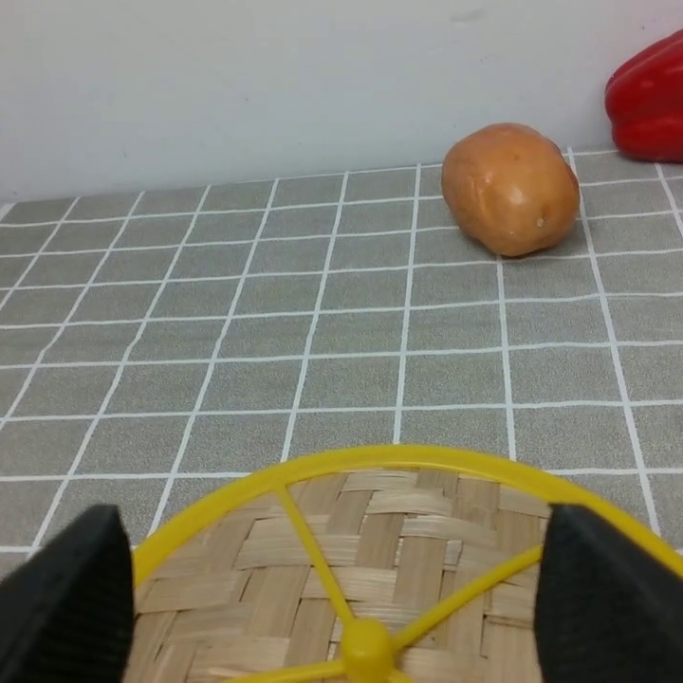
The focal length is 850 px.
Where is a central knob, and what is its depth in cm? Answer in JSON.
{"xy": [365, 646], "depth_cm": 22.5}
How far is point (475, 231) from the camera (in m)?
0.471
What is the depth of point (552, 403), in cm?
37.5
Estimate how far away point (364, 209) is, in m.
0.554
